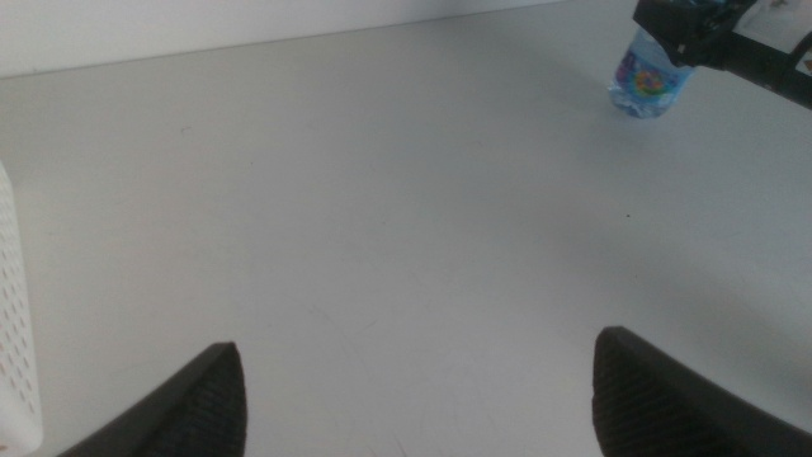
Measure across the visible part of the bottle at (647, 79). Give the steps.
Real size: about 6.5 cm
Opposite edges: (620, 62), (677, 98)
Apparent size = sqrt((677 - 620)^2 + (98 - 62)^2) = 67 px
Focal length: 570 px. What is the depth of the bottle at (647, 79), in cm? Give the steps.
Depth = focal length * real size / apparent size = 570 * 6.5 / 67 = 55.3 cm
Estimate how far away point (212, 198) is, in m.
0.479
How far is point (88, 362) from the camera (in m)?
0.375
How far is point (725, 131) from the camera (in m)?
0.618
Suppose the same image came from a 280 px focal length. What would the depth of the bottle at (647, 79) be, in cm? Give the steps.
Depth = focal length * real size / apparent size = 280 * 6.5 / 67 = 27.2 cm
